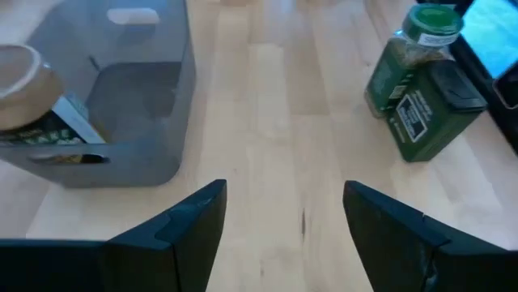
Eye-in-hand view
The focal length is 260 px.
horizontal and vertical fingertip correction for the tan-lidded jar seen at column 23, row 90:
16 centimetres to the left / 3 centimetres up
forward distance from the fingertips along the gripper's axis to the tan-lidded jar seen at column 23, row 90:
7 centimetres
